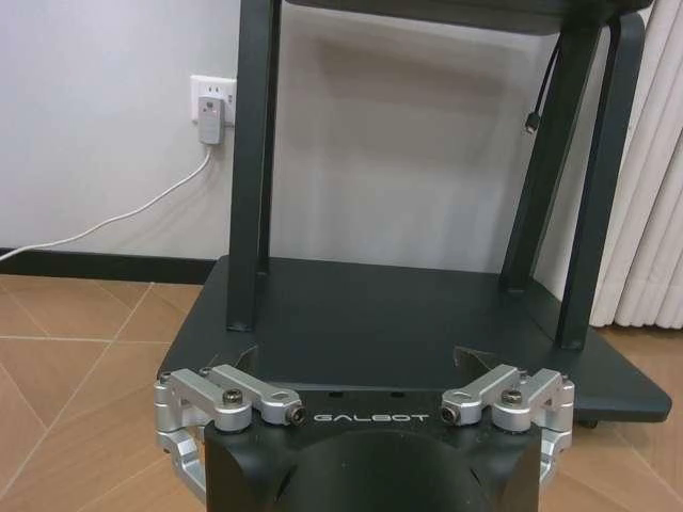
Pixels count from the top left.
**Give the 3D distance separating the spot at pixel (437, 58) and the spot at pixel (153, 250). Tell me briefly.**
Looks like 69.1 centimetres.

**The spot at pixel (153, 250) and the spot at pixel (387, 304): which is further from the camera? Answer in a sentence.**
I think the spot at pixel (153, 250).

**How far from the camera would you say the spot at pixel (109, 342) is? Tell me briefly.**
Maybe 68.8 centimetres.

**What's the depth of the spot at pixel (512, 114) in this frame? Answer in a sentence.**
The spot at pixel (512, 114) sits about 83.8 centimetres away.

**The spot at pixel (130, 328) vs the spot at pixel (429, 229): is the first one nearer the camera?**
Yes

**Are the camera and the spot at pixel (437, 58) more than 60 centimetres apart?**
Yes

